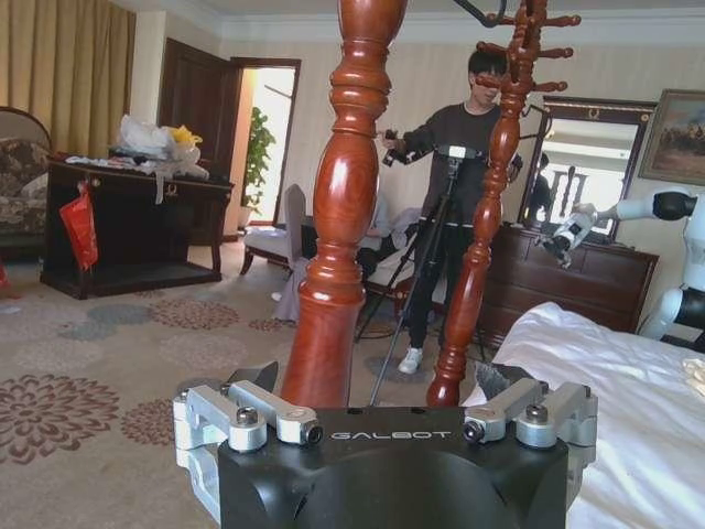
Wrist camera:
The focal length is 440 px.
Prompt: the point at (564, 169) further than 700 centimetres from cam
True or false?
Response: False

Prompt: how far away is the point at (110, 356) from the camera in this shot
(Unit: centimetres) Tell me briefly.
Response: The distance between the lens and the point at (110, 356) is 200.9 centimetres.

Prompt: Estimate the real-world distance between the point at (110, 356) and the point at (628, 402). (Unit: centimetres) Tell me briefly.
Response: The point at (110, 356) and the point at (628, 402) are 204.1 centimetres apart.

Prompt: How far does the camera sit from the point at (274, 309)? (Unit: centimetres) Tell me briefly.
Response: From where the picture was taken, the point at (274, 309) is about 313.1 centimetres away.

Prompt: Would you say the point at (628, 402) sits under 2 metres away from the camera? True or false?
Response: True

